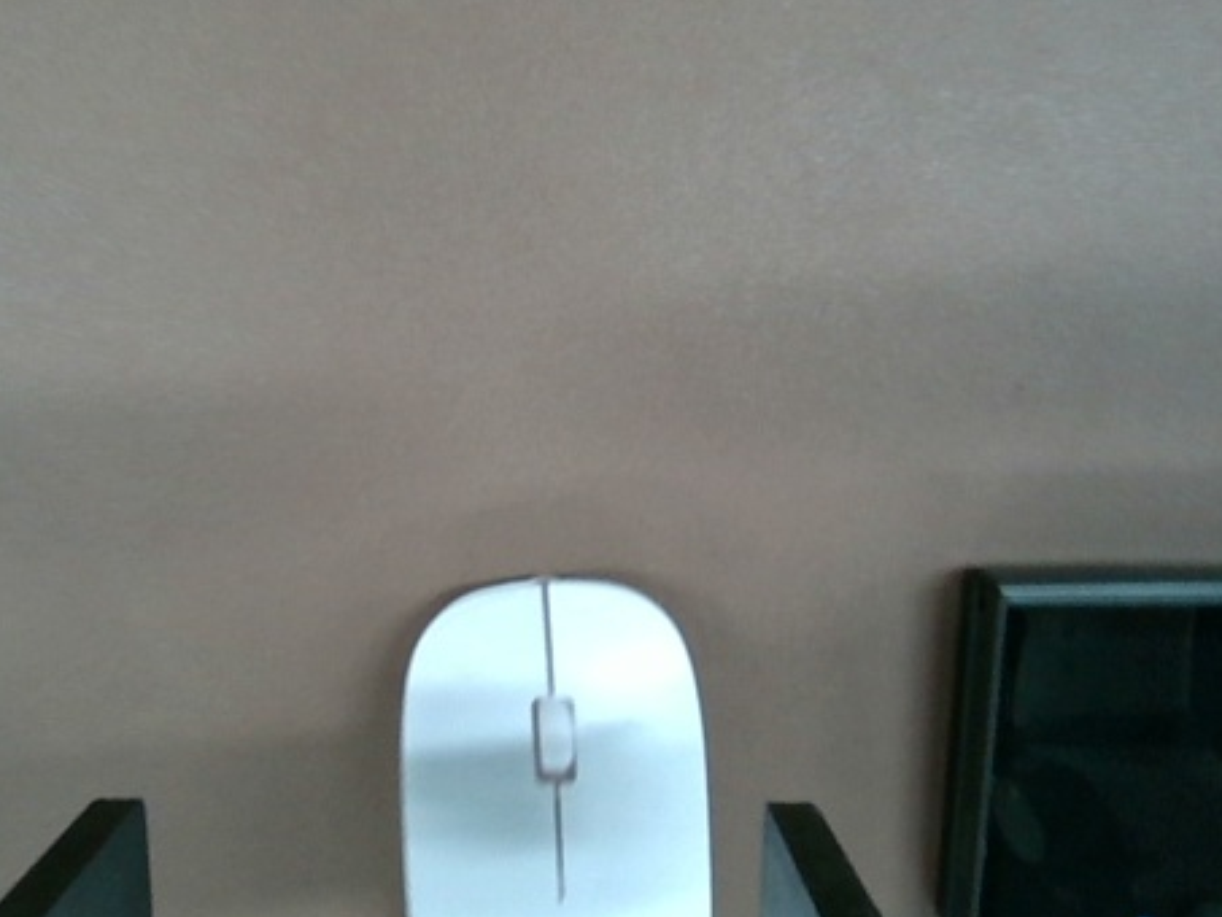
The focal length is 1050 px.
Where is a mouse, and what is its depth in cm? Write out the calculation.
Location: (551, 724)
Edge pixels: (402, 846), (707, 834)
Size in the image = √((707 − 402)² + (846 − 834)²) = 305 px
Real size ≈ 5.5 cm
Distance from the camera = focal length × real size / size in the image = 1050 × 5.5 / 305 = 18.9 cm
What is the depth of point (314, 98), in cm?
18.9
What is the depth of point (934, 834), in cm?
21.3
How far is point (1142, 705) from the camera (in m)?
0.19
